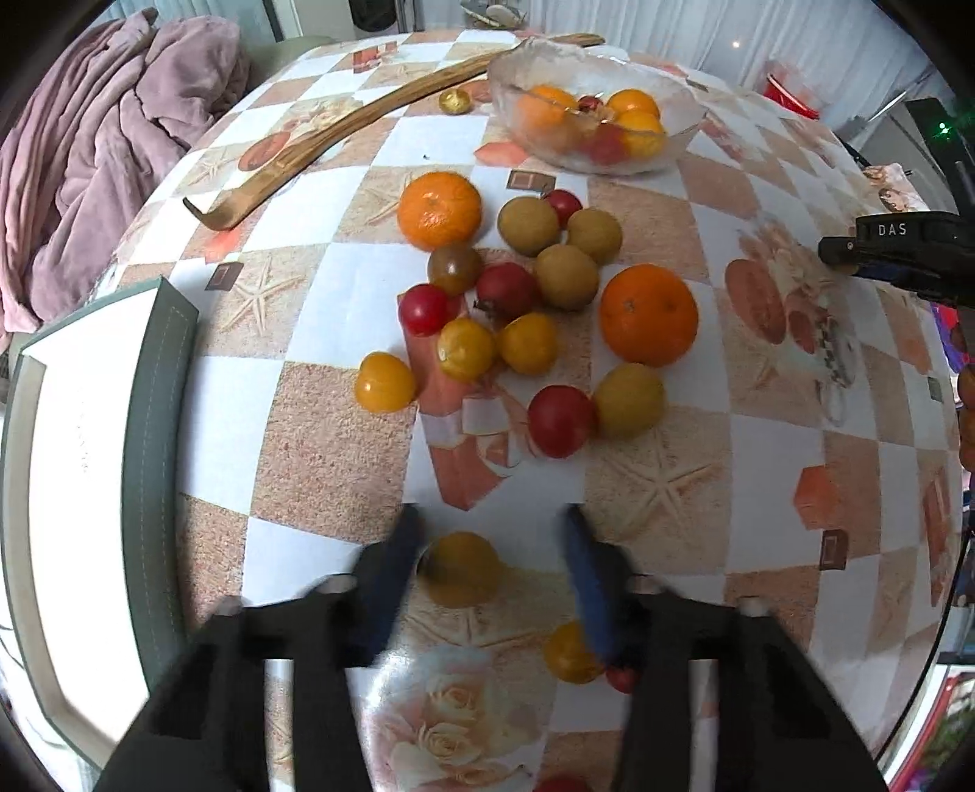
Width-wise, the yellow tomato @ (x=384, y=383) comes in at 2.1 centimeters.
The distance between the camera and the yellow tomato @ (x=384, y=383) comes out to 12.4 centimeters.
